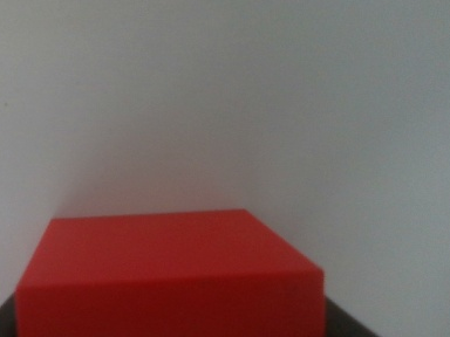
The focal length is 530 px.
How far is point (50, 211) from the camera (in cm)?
13.5
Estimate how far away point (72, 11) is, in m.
0.130
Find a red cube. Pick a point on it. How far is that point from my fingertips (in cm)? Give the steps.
Where the fingertips would meet: at (171, 321), depth: about 11.9 cm
Red cube: at (170, 303), depth: about 9.1 cm
Ahead = object depth - fingertip depth = 9.1 - 11.9 = -2.8 cm
Right of the fingertips: about -0.1 cm
Down from the fingertips: about -1.0 cm
Distance = sqrt(ahead^2 + right^2 + down^2) = sqrt((-2.8)^2 + (-0.1)^2 + (-1.0)^2) = 3.0 cm
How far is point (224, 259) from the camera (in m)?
0.101
